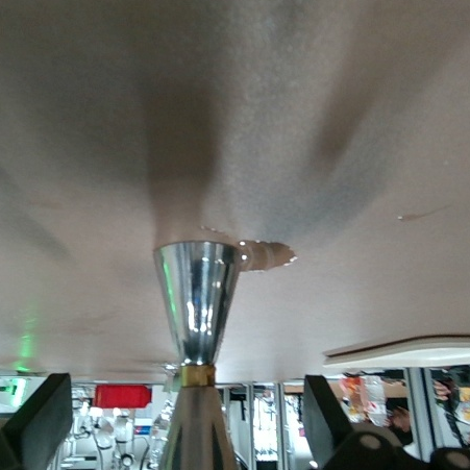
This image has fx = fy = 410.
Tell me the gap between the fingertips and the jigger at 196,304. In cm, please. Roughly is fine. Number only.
4
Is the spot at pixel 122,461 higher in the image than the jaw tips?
no
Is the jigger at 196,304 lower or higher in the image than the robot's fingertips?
higher
